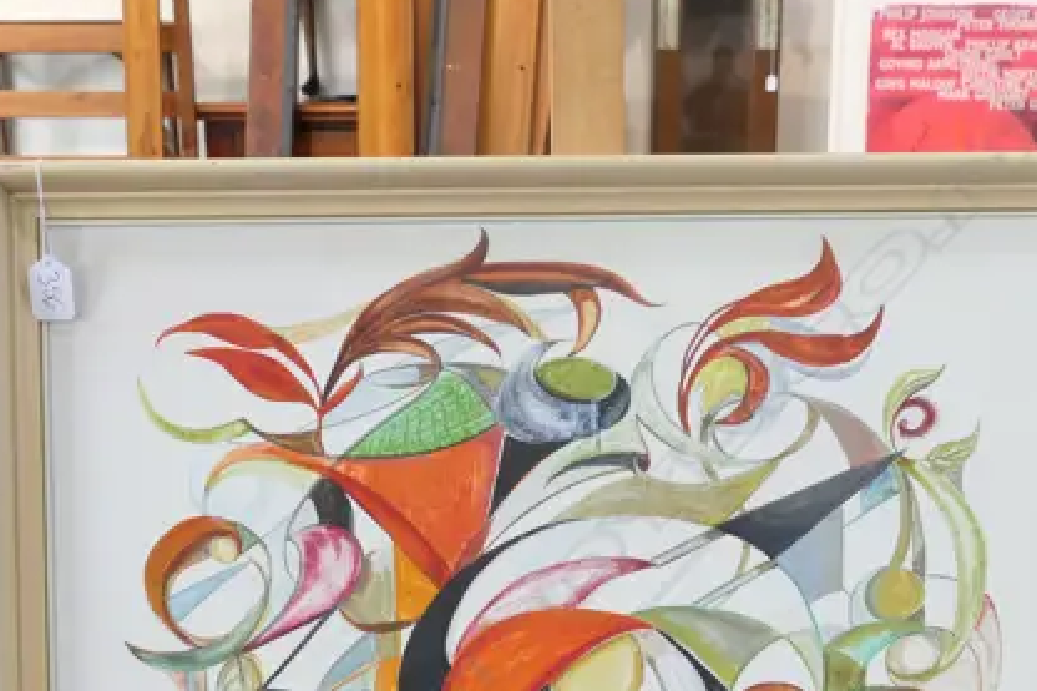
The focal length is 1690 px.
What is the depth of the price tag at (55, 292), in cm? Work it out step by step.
Edges: (48, 253), (54, 323)
Real size ≈ 4.1 cm
Apparent size = √((54 - 48)² + (323 - 253)²) = 70 px
Depth = focal length × real size / apparent size = 1690 × 4.1 / 70 = 99.0 cm
